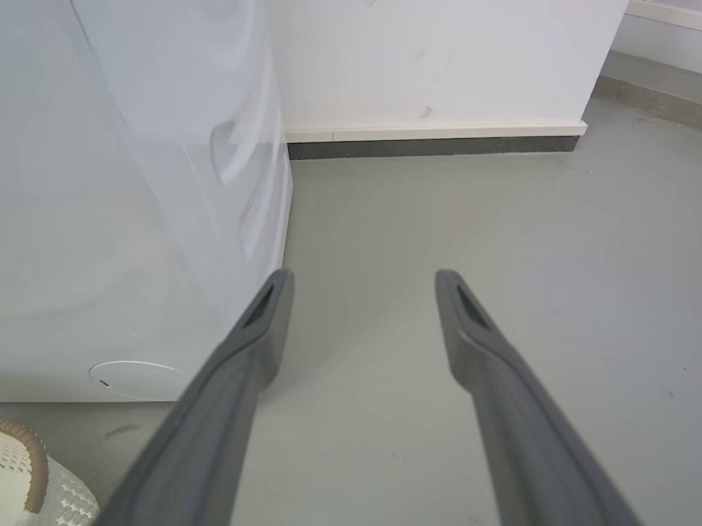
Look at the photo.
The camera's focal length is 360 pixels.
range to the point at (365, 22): 67.9cm
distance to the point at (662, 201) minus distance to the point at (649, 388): 26.8cm
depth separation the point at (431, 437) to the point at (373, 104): 34.7cm
